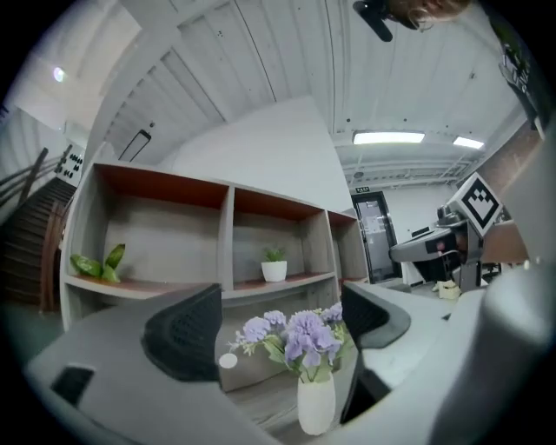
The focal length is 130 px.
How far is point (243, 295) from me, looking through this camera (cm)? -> 21.4 cm.
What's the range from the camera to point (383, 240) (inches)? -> 112.1 in.
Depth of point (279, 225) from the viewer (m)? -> 0.471 m.
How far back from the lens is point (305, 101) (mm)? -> 1132 mm.
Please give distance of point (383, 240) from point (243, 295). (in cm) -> 379.9 cm.
